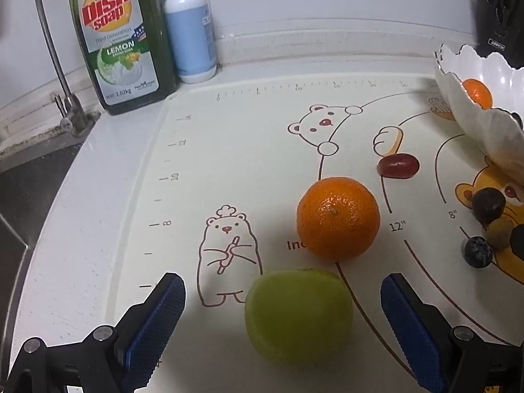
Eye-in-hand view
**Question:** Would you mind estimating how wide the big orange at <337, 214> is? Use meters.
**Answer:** roughly 0.047m

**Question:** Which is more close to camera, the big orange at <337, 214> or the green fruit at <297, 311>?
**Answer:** The green fruit is closer to the camera.

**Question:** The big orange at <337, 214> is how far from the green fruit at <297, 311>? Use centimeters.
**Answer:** About 6.0cm apart.

